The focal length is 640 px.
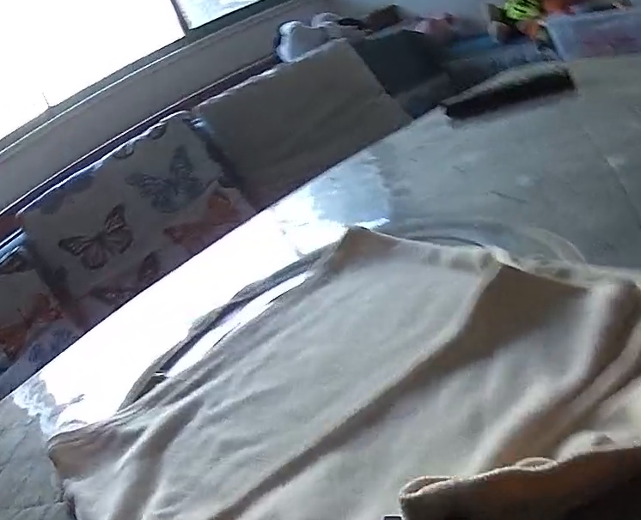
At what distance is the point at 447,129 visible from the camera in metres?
0.708

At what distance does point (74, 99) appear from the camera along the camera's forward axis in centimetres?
259.0

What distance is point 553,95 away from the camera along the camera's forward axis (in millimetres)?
675

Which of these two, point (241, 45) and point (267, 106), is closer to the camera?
point (267, 106)

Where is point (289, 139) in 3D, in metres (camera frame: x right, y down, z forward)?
(-0.106, -0.385, 2.016)

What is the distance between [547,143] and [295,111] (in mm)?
1585

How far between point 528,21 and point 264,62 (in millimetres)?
1200

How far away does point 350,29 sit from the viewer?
2.307m

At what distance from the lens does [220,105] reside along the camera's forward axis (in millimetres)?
1992

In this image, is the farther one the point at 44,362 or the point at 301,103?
the point at 301,103

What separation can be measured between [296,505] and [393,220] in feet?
1.037

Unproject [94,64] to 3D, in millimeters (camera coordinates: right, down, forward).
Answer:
(-1024, -900, 2662)

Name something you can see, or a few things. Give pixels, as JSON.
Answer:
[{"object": "cream garment", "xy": [377, 359]}]

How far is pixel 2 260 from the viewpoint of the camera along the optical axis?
5.593ft

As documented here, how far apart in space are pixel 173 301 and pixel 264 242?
4.02 inches

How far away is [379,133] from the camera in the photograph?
207.4 cm

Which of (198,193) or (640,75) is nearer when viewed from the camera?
(640,75)

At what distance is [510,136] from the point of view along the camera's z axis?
22.97 inches
